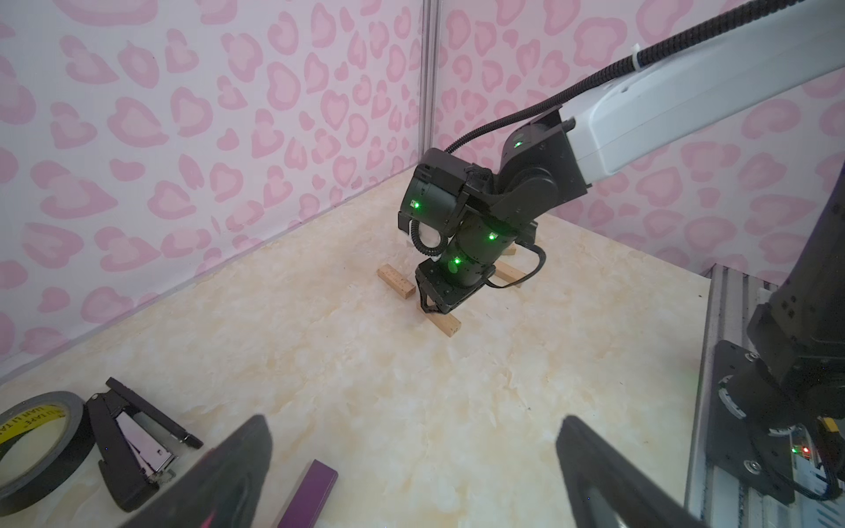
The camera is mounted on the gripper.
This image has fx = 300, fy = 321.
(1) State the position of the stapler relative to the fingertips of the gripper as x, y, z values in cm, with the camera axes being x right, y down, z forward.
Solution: (-28.8, 14.4, 21.2)
